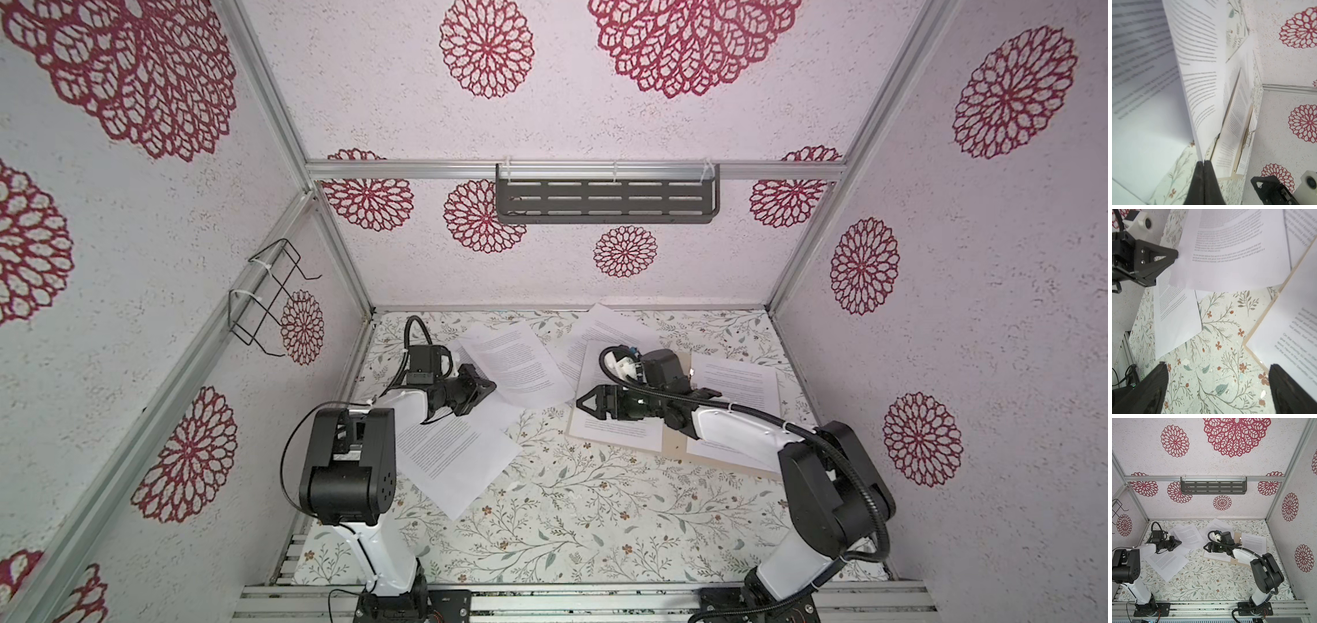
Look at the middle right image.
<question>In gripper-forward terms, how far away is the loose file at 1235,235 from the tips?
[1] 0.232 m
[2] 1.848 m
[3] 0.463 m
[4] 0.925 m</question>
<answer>[1]</answer>
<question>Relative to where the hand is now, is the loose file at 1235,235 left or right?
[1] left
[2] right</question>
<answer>[2]</answer>
